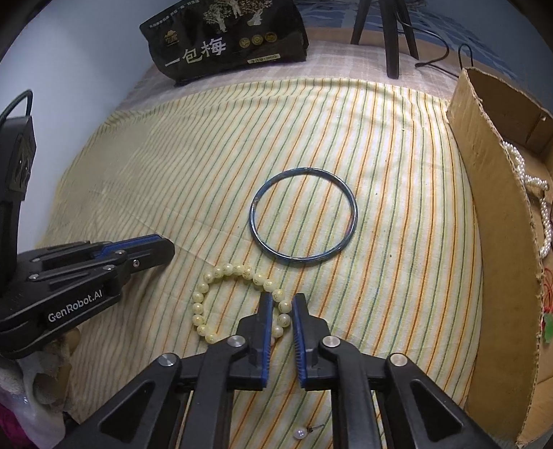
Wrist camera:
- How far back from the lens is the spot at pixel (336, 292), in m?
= 0.119
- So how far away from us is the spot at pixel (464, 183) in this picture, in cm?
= 12.4
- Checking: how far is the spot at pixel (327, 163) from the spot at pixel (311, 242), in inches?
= 2.5
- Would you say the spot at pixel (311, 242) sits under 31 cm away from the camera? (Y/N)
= Y
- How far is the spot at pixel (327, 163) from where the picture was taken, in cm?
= 15.7
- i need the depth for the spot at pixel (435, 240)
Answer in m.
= 0.115
